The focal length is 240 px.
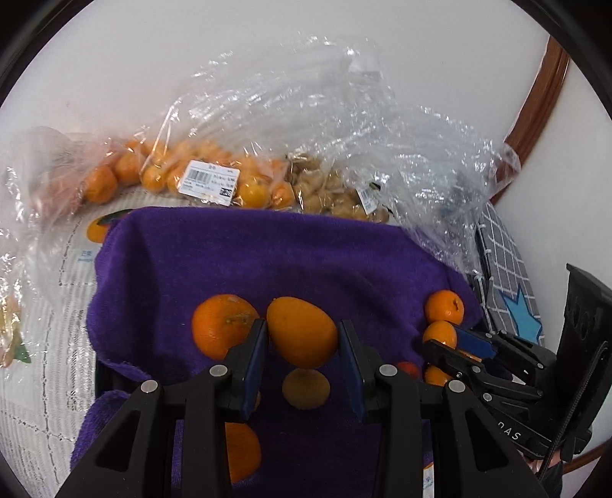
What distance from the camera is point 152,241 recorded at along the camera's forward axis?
0.147 meters

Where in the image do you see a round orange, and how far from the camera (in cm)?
(222,326), 11.9 cm

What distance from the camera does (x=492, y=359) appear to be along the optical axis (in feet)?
0.453

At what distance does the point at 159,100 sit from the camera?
0.580 ft

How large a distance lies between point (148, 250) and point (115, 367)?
0.298ft

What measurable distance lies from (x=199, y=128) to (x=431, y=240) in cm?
28.3

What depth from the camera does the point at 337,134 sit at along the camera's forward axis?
0.243 metres

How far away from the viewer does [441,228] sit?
25.7 centimetres

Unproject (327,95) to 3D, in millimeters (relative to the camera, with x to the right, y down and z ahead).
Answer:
(31, -201, 225)

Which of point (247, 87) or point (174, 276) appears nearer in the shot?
point (174, 276)

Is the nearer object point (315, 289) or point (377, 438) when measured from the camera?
point (377, 438)

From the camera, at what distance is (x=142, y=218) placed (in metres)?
0.142

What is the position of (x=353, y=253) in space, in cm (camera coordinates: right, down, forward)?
(5.0, -1.3, 22.6)

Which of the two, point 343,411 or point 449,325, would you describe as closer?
point 343,411

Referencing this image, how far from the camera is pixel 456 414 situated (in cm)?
5.0

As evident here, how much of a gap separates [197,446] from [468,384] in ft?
0.513

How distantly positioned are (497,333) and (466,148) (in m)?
0.224

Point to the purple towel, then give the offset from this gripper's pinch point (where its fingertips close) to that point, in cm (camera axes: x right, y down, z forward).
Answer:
[268, 261], offset (-2.8, -3.9, 6.3)

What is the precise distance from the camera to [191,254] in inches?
6.46
